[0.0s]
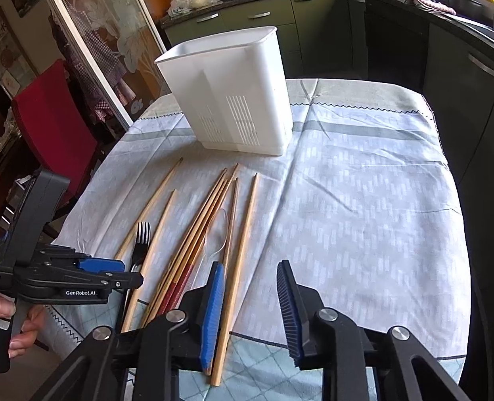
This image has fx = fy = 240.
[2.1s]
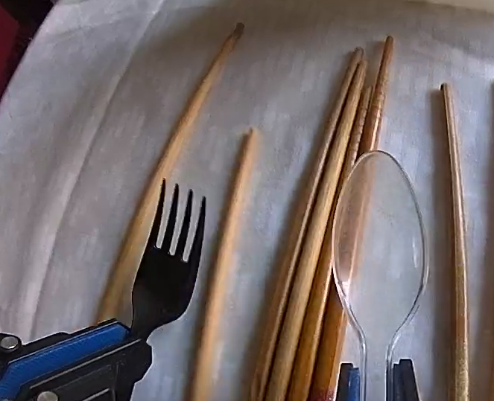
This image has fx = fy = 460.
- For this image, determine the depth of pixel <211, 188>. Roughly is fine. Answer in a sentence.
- It's about 8 inches away.
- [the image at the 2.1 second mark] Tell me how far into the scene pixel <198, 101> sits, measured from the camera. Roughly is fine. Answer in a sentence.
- Its depth is about 9 inches.
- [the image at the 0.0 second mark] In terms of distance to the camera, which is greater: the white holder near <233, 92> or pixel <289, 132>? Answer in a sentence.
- Pixel <289, 132>, it's more distant.
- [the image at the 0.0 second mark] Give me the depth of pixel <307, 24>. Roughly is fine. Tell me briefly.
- Maybe 52 inches.
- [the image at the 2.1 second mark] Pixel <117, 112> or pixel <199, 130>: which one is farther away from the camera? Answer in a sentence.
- I'd go with pixel <117, 112>.
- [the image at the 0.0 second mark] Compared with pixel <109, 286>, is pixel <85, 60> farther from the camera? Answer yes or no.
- Yes
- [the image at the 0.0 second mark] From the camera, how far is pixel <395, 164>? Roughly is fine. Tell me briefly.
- 10 inches from the camera.
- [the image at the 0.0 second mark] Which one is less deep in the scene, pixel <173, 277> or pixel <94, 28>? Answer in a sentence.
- Pretty sure it's pixel <173, 277>.
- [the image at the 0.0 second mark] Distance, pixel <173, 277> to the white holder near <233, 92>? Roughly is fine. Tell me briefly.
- Just about 8 inches.
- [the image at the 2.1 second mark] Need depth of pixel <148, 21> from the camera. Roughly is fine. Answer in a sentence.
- I'd estimate 11 inches.
